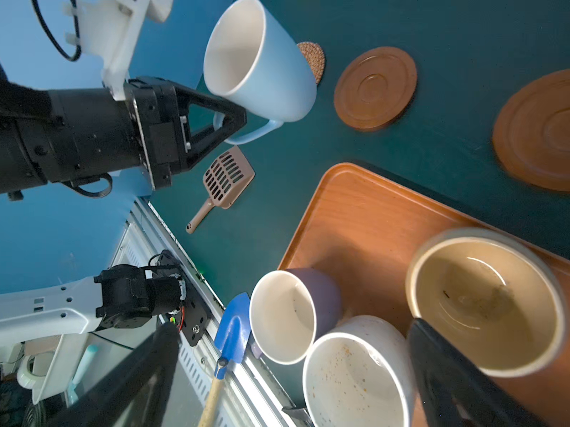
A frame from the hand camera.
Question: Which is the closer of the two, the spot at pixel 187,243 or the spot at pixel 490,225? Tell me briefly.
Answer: The spot at pixel 490,225 is closer.

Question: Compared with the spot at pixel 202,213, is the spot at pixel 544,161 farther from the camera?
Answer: no

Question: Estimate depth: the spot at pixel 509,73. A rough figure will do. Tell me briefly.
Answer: Close to 24 cm.

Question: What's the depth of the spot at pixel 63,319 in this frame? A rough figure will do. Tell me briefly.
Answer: Looks like 35 cm.

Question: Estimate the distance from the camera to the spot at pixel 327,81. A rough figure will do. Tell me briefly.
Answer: Somewhere near 37 cm.

